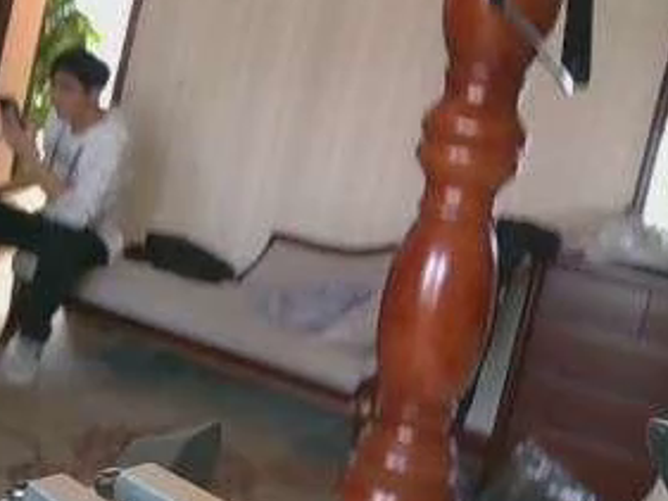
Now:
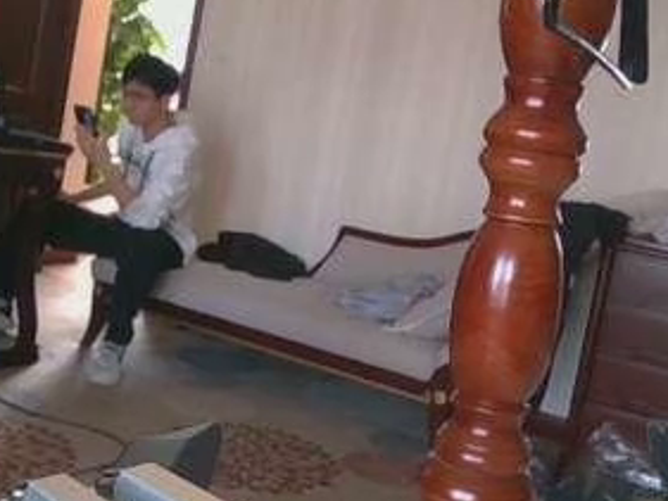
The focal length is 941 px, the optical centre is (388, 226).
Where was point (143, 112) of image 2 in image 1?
[71, 106]
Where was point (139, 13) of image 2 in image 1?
[74, 6]
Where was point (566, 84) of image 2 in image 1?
[508, 78]
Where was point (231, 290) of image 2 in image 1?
[157, 292]
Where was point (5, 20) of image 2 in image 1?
out of view
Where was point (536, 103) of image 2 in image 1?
[476, 93]
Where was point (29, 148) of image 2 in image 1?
out of view
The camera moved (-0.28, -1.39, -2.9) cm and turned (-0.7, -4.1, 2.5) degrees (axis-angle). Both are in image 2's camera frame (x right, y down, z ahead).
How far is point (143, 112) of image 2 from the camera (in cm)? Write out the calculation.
Match in image 1: (71, 106)
Lens distortion: small
Corrected for the turn = (71, 106) rotated by (0.7, 4.1, -2.5) degrees = (139, 109)
Parallax in x = 139 − 143 = -4 px, too small to triangulate
Estimated depth ≈ 361.6 cm
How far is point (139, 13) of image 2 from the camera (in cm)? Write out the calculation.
Match in image 1: (74, 6)
Lens distortion: small
Corrected for the turn = (74, 6) rotated by (0.7, 4.1, -2.5) degrees = (137, 11)
Parallax in x = 137 − 139 = -2 px, too small to triangulate
Estimated depth ≈ 471.5 cm
